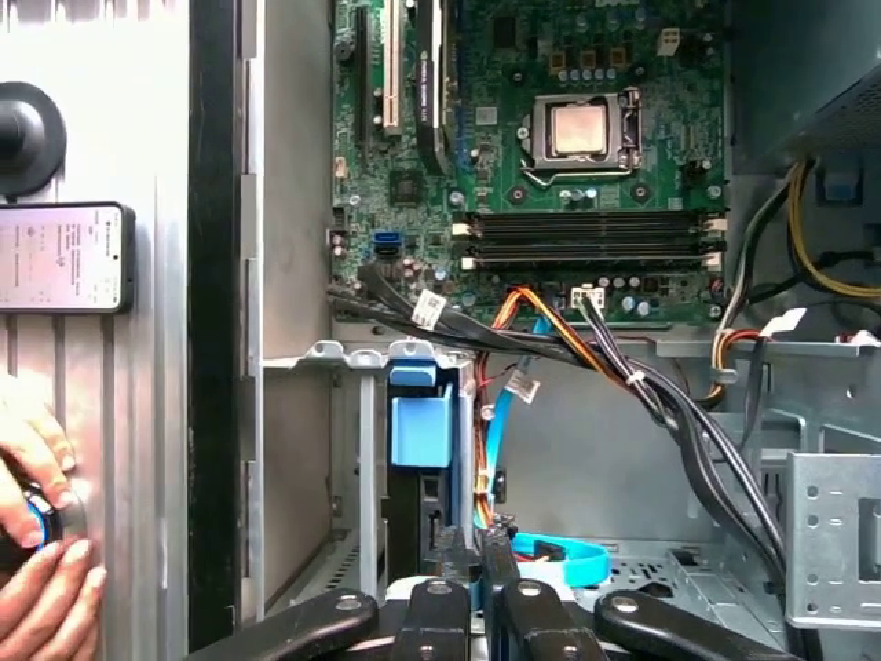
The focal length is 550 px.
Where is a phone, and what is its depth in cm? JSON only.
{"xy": [65, 254], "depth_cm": 38.4}
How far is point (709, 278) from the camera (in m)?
0.328
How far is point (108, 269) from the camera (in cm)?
37.8
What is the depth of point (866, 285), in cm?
32.4
